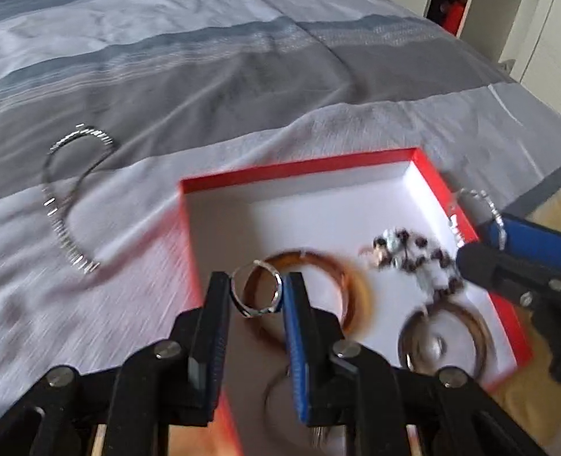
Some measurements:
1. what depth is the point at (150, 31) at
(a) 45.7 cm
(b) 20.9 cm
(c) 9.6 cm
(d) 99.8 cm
(a) 45.7 cm
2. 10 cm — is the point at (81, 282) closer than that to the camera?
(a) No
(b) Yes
(a) No
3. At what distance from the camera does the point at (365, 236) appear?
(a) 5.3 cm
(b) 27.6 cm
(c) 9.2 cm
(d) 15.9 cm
(b) 27.6 cm
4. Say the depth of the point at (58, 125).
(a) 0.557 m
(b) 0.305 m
(b) 0.305 m
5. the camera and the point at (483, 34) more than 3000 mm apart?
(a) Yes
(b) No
(b) No
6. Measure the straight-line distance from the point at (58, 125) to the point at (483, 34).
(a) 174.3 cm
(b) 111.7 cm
(a) 174.3 cm
